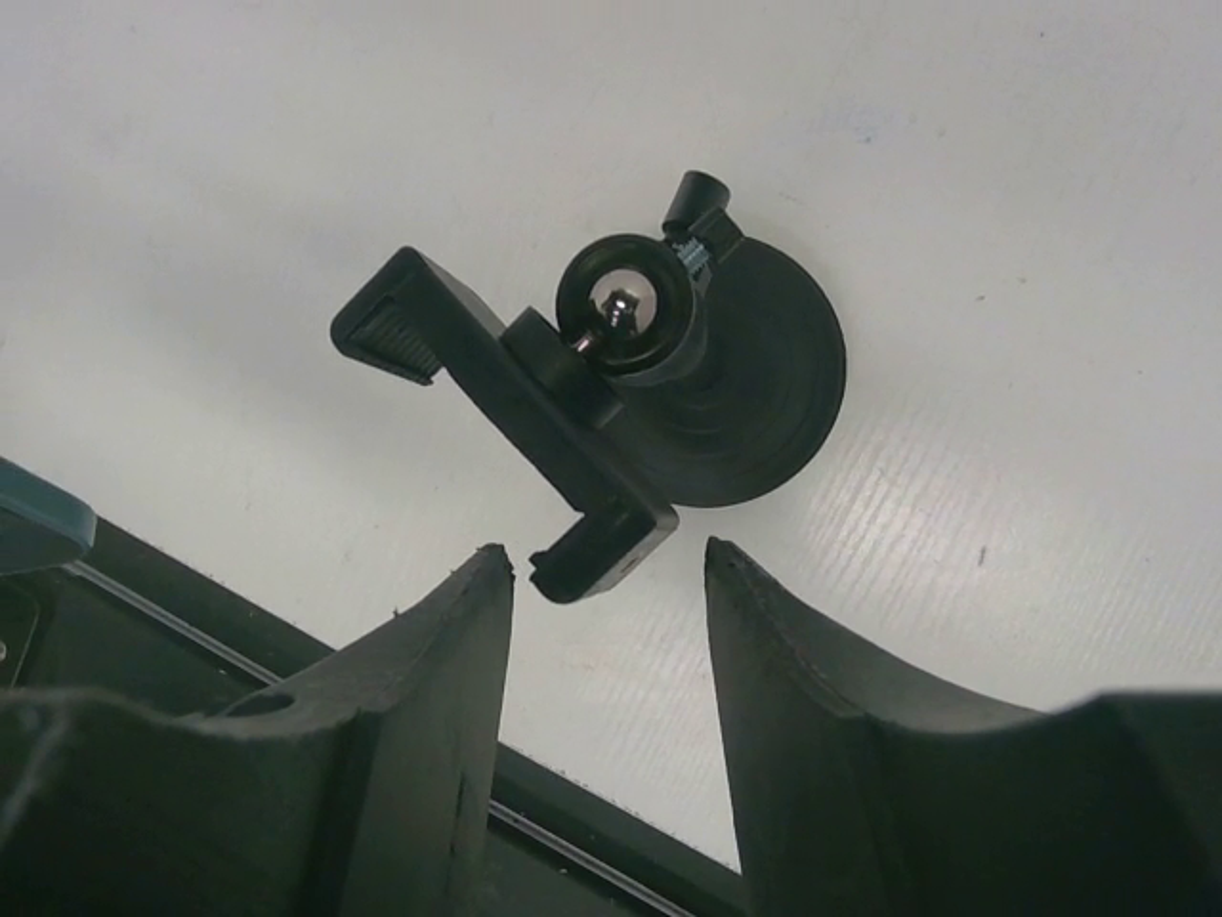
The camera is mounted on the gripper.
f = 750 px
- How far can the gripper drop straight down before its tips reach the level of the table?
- about 16.9 centimeters
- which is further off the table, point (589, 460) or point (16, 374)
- point (589, 460)
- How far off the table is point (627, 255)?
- about 17.4 centimeters
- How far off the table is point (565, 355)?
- about 17.8 centimeters
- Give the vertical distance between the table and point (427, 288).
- about 18.3 centimeters
